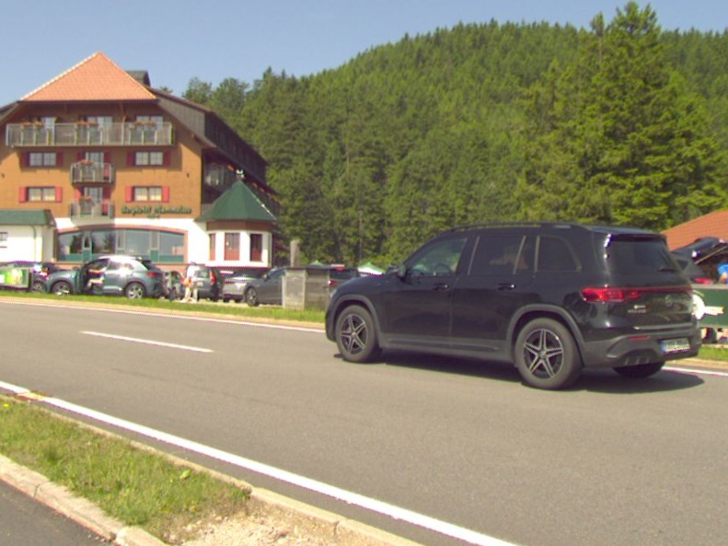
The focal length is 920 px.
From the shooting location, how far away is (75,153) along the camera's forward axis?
74985 mm

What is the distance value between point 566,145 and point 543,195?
5.38m

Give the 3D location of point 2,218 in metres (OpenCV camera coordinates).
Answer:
(-29.70, -4.32, 73.51)

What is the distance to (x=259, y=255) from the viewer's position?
242 feet

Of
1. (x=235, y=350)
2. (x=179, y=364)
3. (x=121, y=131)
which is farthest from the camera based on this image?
(x=121, y=131)

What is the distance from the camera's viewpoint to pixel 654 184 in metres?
62.7

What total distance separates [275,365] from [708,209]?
202ft

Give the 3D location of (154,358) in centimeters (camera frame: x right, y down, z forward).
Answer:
(-278, 109, 1203)

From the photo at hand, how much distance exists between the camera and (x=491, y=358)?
385 inches

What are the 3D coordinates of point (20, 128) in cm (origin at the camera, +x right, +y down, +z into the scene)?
(-2820, -1151, 7340)

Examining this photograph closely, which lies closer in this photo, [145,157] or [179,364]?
[179,364]

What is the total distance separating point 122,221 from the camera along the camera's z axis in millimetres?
74656

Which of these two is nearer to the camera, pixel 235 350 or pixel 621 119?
pixel 235 350

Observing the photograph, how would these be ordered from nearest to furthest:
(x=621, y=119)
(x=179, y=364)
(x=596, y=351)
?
1. (x=596, y=351)
2. (x=179, y=364)
3. (x=621, y=119)

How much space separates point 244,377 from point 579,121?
61744 millimetres

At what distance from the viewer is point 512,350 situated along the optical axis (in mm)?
9584

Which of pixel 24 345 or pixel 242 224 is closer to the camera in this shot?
pixel 24 345

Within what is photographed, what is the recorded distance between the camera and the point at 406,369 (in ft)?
35.4

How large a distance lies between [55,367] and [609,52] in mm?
60602

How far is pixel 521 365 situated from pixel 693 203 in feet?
199

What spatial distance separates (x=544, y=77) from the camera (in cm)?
7405

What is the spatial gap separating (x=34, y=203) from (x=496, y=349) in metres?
72.3

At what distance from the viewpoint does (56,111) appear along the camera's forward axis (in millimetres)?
75215
